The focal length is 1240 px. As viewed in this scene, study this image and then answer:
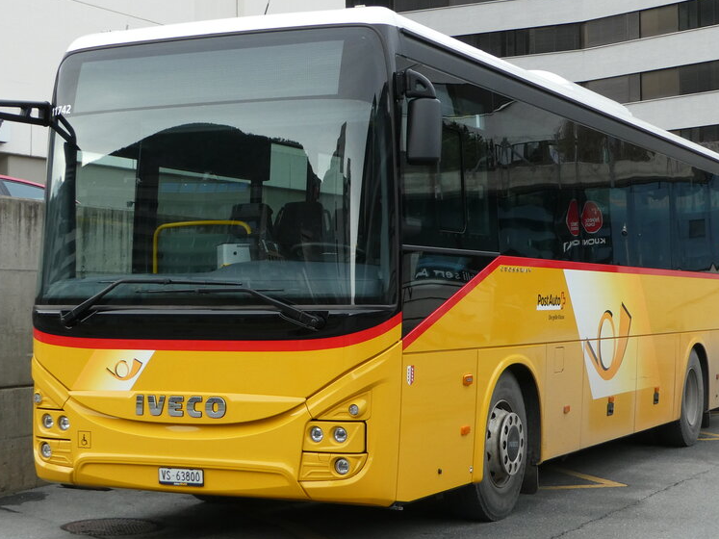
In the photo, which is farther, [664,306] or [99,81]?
[664,306]

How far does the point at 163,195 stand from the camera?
287 inches

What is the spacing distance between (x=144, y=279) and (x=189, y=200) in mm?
535

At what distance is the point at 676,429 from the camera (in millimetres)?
12698

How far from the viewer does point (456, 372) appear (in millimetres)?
7737

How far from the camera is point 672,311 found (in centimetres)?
1231

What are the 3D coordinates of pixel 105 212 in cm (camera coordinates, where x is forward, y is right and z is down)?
(739, -152, -34)

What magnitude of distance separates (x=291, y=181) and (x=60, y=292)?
65.0 inches

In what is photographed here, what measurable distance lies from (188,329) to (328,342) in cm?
85

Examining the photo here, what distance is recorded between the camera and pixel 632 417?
1116 centimetres

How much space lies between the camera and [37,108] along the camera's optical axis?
7.73 m

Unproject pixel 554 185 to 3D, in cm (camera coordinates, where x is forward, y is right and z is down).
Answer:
(949, 151, -65)

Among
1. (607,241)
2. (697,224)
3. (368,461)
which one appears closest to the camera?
(368,461)

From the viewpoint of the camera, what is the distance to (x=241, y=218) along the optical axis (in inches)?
279

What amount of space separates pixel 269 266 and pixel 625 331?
16.1 feet

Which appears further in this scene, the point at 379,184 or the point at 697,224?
the point at 697,224

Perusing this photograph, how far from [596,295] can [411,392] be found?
3.48 m

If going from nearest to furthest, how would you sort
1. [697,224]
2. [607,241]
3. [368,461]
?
[368,461]
[607,241]
[697,224]

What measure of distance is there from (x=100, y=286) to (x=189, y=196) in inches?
30.6

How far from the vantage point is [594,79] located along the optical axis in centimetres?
5685

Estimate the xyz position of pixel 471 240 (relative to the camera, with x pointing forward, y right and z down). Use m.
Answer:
(8.02, 0.73, -0.19)

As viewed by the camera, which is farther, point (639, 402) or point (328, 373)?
point (639, 402)

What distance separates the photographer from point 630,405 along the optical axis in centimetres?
1111
